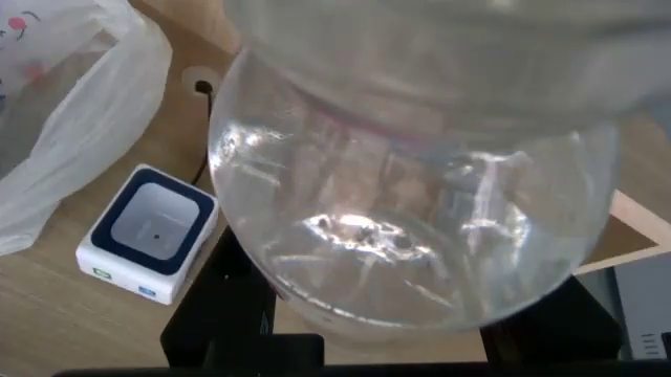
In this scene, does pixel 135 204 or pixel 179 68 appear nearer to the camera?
pixel 135 204

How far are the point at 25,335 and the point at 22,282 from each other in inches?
1.94

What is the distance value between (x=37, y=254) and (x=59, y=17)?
272 mm

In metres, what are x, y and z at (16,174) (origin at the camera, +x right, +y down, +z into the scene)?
(-0.268, -0.011, 0.286)

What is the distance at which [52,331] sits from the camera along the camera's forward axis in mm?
315

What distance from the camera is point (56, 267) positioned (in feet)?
1.102

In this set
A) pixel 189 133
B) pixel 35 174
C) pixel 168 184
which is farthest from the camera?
pixel 189 133

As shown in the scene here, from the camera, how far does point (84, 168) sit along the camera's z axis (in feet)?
1.132

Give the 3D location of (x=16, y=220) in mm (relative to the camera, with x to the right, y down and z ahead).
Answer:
(-285, 30, 303)

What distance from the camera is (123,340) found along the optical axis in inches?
13.11

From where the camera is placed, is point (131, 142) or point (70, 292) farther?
point (131, 142)

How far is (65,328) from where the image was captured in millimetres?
320

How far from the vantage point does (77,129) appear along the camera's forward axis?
32.3cm

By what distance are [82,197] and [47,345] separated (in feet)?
0.481

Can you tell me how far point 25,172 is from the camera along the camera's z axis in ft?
0.952

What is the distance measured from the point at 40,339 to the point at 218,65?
392 mm

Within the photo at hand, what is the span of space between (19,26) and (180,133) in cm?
19.0

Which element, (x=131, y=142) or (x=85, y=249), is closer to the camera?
(x=85, y=249)

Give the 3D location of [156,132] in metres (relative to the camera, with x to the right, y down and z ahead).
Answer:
(-0.231, -0.071, 0.442)

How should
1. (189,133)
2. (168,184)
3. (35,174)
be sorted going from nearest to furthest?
(35,174) < (168,184) < (189,133)

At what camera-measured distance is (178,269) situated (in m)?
0.346

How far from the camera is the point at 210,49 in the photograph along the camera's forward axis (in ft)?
1.670

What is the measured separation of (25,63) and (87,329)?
309mm
